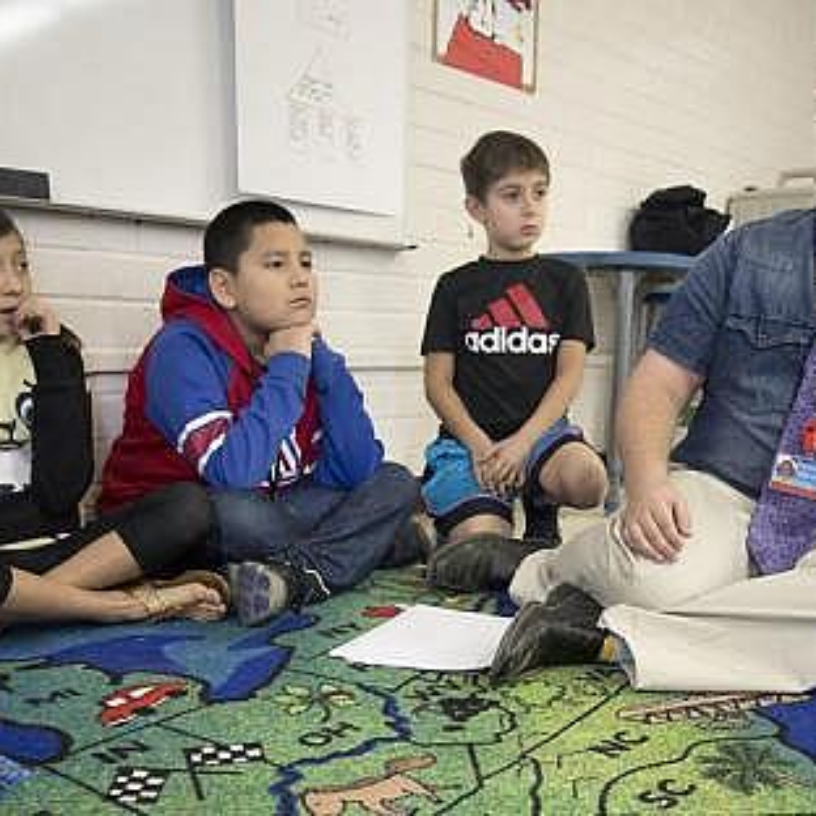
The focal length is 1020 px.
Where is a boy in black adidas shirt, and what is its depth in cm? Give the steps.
Location: (506, 377)
Edges: (495, 587), (516, 137)
Apparent size = √((516 - 495)² + (587 - 137)²) = 450 px
Actual size ≈ 81.3 cm
Depth = focal length × actual size / apparent size = 1020 × 81.3 / 450 = 184.3 cm
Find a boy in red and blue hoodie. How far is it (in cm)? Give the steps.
Location: (265, 422)
Edges: (213, 218), (317, 600)
Apparent size = √((317 - 213)² + (600 - 218)²) = 396 px
Actual size ≈ 59.3 cm
Depth = focal length × actual size / apparent size = 1020 × 59.3 / 396 = 152.7 cm
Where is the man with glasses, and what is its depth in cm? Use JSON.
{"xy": [814, 414], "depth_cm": 121.1}
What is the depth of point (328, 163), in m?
1.931
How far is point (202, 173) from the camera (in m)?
1.757
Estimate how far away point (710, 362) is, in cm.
132.5
